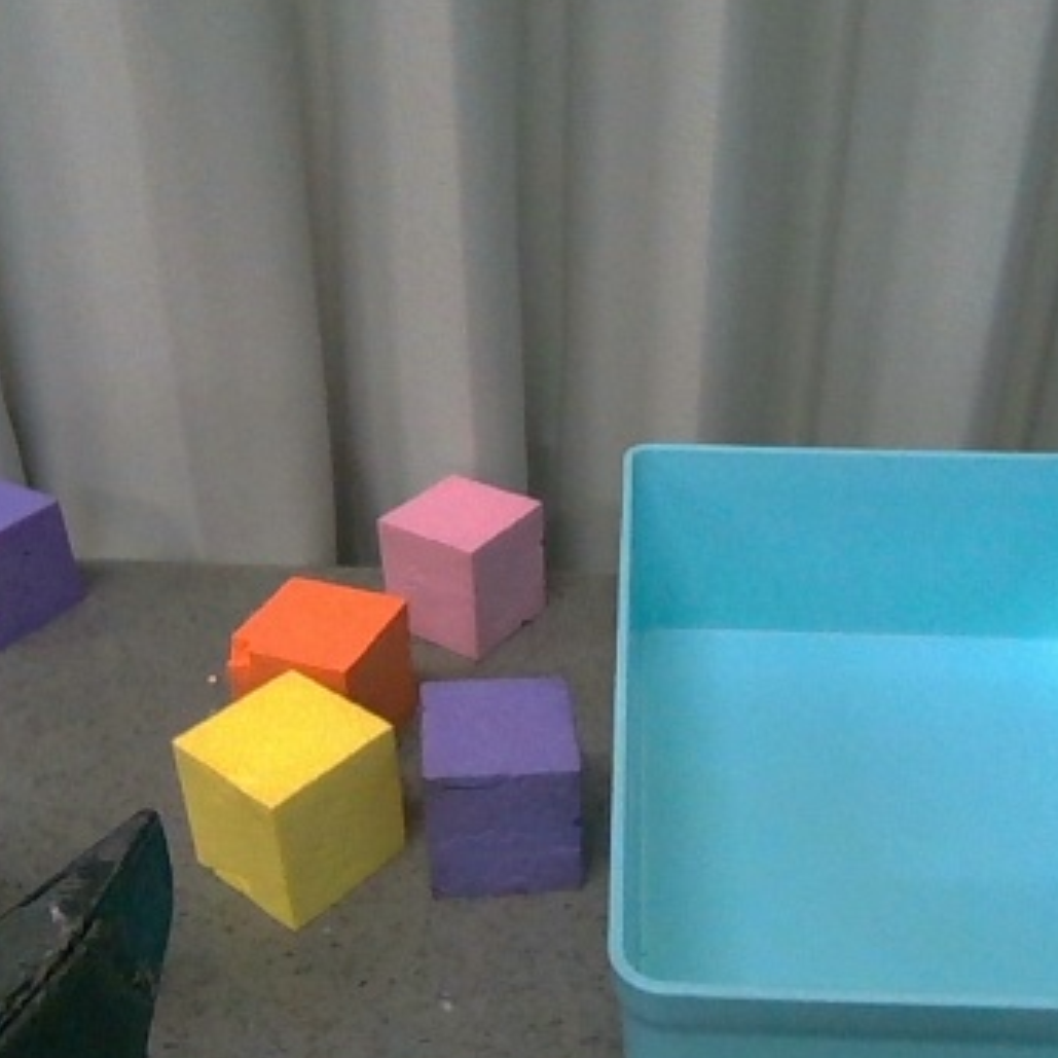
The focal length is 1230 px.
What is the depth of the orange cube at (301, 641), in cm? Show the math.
Physical span ~ 7.5 cm
Endpoints: (240, 631), (410, 661)
Span in pixels = sqrt((410 - 240)**2 + (661 - 631)**2) = 173 px
Depth = focal length * physical span / span in pixels = 1230 * 7.5 / 173 = 53.3 cm
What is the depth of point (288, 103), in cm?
60.7
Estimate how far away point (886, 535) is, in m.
0.603
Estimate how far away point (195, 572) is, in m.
0.692
